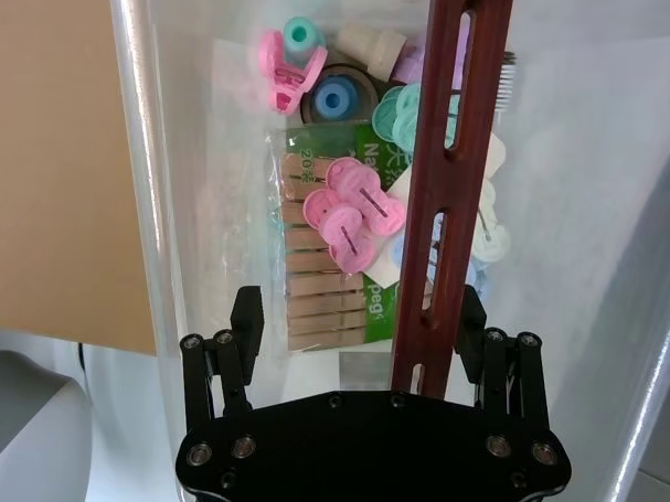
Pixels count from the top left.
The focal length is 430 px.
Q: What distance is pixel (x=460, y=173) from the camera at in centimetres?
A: 11.7 cm
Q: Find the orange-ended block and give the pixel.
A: This photo doesn't show any orange-ended block.
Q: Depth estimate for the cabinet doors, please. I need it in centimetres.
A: The camera can't see the cabinet doors from here.
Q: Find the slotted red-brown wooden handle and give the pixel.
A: (x=445, y=188)
